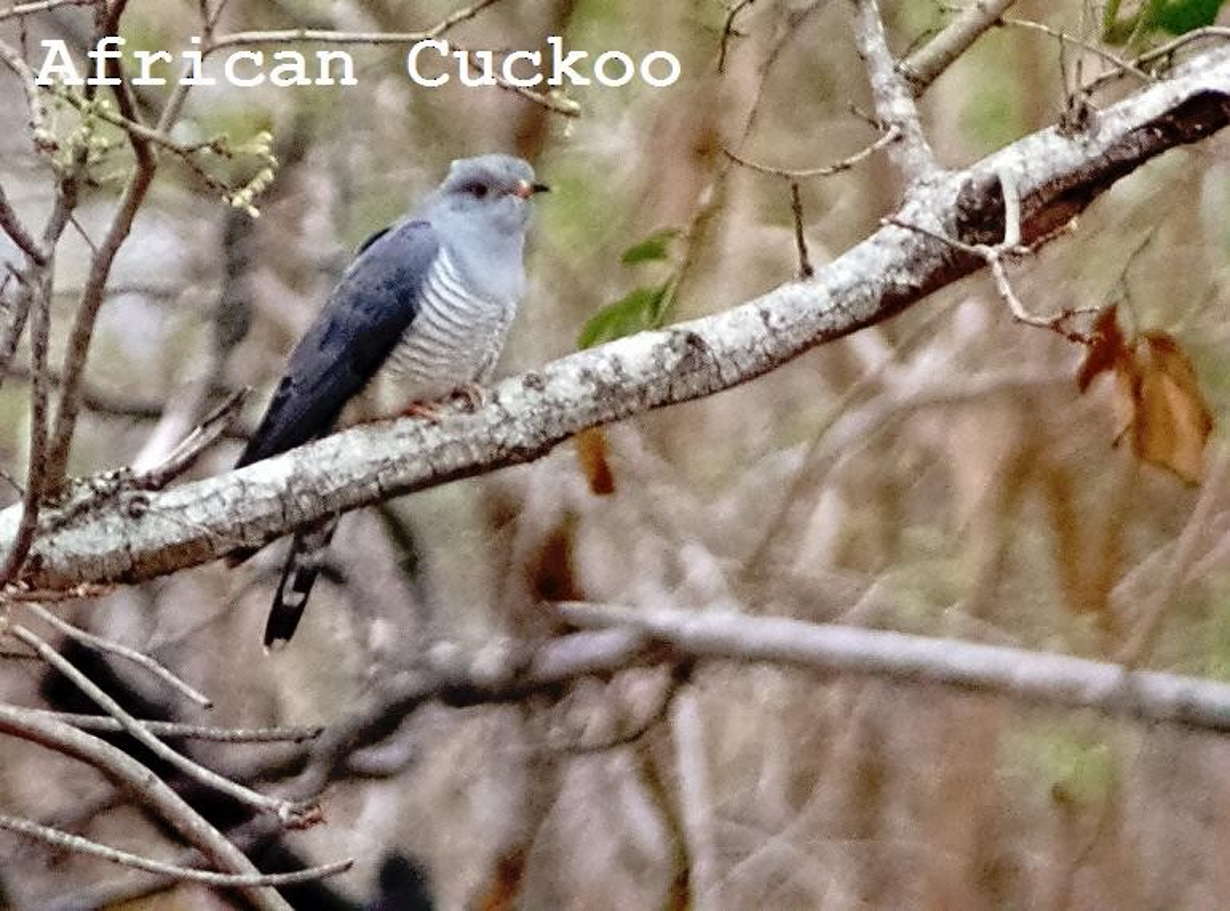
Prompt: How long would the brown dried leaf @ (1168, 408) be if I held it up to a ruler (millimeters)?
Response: 78

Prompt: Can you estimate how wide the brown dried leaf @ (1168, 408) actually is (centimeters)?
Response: 3.8

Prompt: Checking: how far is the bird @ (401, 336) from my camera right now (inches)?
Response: 47.0

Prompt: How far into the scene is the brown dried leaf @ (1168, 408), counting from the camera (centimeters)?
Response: 120.4

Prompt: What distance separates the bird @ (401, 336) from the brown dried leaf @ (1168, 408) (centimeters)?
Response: 39.8

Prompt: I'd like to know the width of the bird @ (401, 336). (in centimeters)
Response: 8.8

